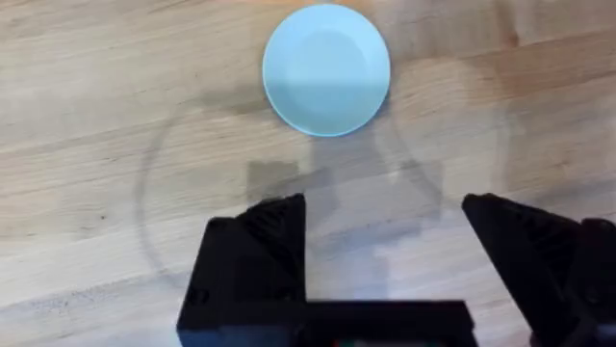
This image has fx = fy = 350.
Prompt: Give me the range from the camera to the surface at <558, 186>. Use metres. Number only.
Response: 0.351

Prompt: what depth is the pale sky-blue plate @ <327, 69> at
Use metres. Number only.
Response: 0.317

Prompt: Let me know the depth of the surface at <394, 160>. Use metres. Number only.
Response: 0.336

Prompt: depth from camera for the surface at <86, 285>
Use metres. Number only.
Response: 0.333

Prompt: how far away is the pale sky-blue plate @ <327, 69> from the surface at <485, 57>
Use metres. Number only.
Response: 0.150

